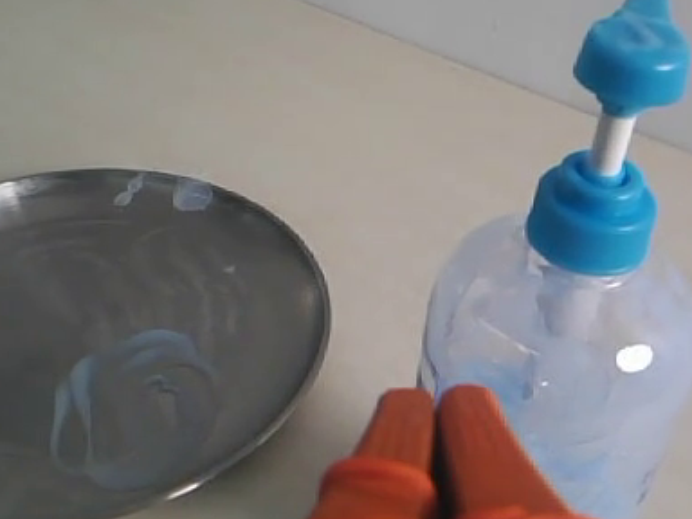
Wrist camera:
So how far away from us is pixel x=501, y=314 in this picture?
26.5 centimetres

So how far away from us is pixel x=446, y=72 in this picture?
76.9 centimetres

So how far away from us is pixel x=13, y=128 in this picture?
64.6 centimetres

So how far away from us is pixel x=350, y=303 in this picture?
53.2 centimetres

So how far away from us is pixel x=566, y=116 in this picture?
72.3 centimetres

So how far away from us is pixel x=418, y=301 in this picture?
53.6 centimetres

